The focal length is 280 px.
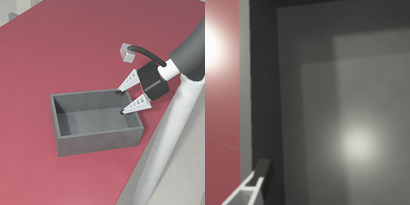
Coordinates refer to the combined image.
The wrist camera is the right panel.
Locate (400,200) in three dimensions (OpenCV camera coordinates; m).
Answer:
(0.079, 0.084, 0.234)

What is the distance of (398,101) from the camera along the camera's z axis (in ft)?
0.82

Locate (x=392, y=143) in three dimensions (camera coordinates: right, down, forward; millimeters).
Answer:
(76, 37, 244)

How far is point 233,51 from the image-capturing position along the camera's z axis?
293 mm

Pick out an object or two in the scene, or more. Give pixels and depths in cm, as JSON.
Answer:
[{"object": "bin", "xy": [360, 91], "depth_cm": 25.8}]

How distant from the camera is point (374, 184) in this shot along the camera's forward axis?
9.45 inches

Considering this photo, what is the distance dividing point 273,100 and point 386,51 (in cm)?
11.7

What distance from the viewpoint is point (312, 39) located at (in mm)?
278

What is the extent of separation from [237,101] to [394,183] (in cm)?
16.6

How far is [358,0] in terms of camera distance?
277 mm

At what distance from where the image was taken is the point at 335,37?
0.898 ft

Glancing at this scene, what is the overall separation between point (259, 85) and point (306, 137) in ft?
0.24

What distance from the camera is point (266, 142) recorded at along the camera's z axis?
0.22 meters

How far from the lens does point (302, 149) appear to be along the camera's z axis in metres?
0.26
